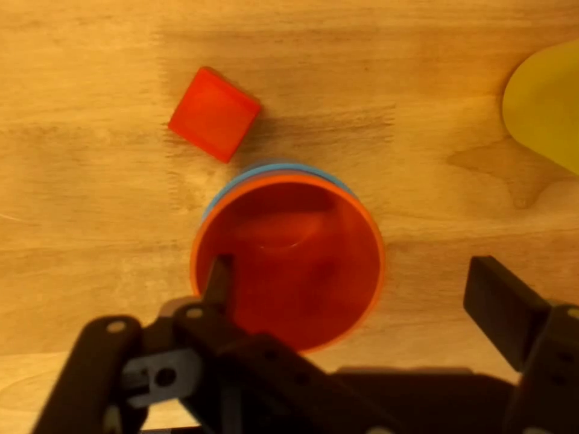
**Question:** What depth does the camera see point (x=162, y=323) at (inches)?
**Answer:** Estimated at 4.6 in.

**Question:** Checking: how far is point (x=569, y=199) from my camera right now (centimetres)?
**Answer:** 29.0 cm or so.

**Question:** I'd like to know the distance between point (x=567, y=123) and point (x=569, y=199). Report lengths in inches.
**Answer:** roughly 4.5 in

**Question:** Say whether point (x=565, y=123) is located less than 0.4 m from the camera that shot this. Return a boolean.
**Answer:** True

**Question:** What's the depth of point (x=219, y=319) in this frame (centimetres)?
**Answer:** It's 11.2 cm away.

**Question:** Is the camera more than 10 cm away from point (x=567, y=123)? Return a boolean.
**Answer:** True

